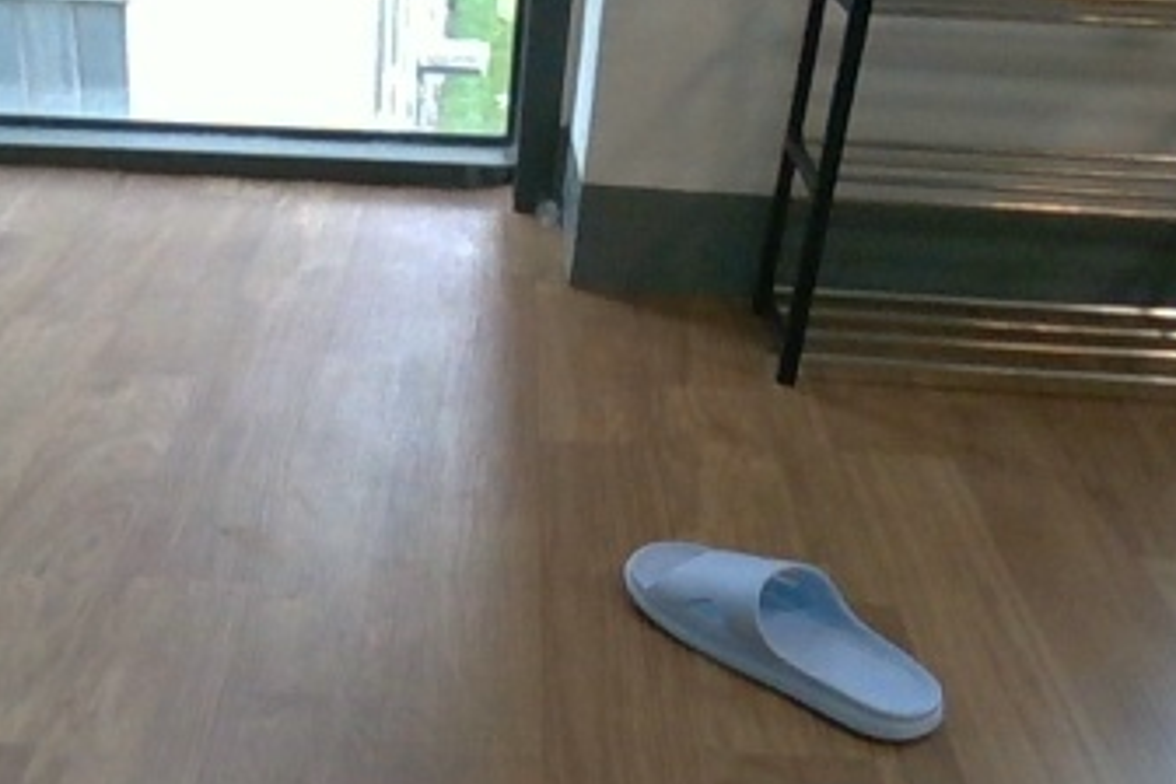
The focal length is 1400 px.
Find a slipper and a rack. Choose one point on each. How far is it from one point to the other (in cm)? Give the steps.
Slipper: at (768, 617), depth ≈ 91.9 cm
Rack: at (1093, 344), depth ≈ 142.5 cm
Offset in the image plane ≈ 54.2 cm
Depth offset = 142.5 − 91.9 = 50.6 cm
Total distance = √(offset in the image plane² + depth offset²) = √(54.2² + 50.6²) = 74.1 cm
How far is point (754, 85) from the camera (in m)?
1.392
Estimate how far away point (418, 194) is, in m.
1.833
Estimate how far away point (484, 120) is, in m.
2.054
